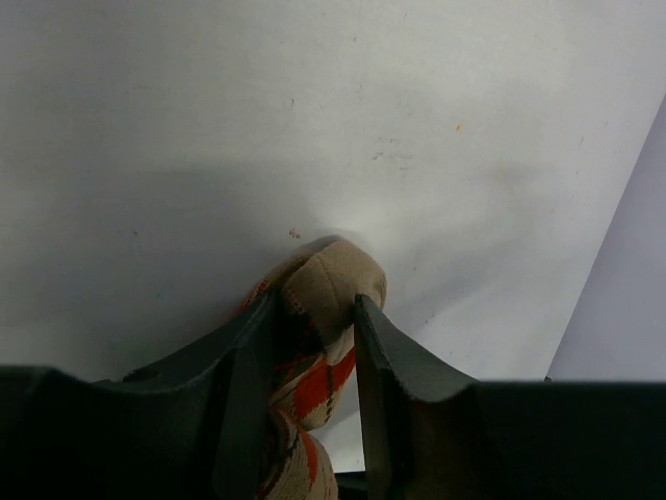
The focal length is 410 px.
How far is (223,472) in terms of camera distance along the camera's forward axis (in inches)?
3.11

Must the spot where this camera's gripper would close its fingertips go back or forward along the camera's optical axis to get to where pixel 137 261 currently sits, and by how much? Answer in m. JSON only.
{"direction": "back", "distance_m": 0.039}

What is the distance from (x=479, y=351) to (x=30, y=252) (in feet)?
1.148

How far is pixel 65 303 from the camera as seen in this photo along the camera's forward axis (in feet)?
0.333

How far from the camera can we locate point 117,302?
11.1 centimetres

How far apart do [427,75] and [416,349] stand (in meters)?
0.122

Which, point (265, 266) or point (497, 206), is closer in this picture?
point (265, 266)

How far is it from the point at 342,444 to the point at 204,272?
166 mm

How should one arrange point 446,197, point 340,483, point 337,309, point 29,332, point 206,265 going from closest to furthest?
1. point 29,332
2. point 206,265
3. point 337,309
4. point 340,483
5. point 446,197

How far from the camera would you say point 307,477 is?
0.149 meters

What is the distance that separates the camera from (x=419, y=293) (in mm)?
238

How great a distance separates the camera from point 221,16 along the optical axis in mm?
101

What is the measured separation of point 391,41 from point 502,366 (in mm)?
400

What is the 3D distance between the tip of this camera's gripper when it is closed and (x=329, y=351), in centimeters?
2.1

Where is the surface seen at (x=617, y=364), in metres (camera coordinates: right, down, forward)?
(0.456, 0.177, 0.642)

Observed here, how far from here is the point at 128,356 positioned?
0.120 meters

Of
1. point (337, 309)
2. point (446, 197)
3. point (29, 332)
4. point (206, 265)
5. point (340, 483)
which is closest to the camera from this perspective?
point (29, 332)

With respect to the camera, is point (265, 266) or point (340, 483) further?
point (340, 483)

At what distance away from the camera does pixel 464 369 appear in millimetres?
353

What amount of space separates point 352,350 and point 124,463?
0.134 meters

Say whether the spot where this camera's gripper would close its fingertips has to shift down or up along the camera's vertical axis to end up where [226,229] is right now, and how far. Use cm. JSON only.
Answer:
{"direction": "up", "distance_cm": 2.5}

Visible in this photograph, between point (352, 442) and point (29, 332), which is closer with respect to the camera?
point (29, 332)

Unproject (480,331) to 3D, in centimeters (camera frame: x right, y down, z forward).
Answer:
(12.6, 6.7, 34.4)

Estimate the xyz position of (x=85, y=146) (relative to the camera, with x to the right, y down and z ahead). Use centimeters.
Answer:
(-5.6, -2.4, 9.2)

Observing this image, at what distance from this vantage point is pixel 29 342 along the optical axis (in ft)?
0.325

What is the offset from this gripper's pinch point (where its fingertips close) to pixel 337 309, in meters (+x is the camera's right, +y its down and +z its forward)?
(0.008, 0.004, 0.003)

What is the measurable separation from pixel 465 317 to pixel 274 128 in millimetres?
234
